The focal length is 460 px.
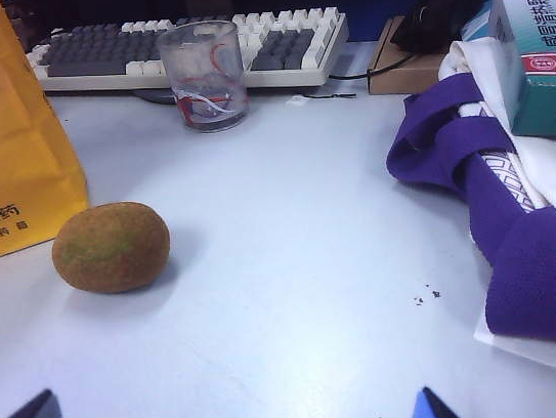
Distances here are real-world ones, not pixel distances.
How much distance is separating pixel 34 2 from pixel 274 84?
0.418 metres

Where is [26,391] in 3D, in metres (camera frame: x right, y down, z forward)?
(-0.139, 0.101, 0.257)

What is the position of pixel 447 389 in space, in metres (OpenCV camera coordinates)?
(0.082, 0.087, 0.223)

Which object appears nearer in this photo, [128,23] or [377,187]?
[377,187]

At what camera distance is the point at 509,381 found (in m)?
0.222

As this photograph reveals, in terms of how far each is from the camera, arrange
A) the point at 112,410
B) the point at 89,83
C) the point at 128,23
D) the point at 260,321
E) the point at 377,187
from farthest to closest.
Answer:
the point at 128,23 > the point at 89,83 > the point at 377,187 > the point at 260,321 > the point at 112,410

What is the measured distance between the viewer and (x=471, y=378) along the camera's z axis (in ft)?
0.742

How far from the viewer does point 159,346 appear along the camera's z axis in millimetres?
268

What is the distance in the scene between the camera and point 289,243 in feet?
1.065

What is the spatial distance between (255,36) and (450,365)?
449 millimetres

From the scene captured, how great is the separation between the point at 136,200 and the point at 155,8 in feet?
1.391

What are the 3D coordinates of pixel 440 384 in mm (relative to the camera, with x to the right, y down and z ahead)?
(79, 85, 226)

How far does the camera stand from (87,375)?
10.24 inches

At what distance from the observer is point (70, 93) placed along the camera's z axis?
63.5 centimetres

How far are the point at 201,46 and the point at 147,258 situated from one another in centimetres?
23.5

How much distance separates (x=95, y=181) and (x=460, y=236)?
318mm

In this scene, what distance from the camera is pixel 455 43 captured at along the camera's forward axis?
1.236 feet

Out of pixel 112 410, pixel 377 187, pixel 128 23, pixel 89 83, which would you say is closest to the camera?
pixel 112 410

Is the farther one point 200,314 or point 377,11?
point 377,11

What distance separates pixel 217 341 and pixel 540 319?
167mm

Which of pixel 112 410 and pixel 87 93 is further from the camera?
pixel 87 93

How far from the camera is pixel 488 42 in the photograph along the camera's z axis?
36.5 cm

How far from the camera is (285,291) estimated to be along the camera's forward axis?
28.9cm
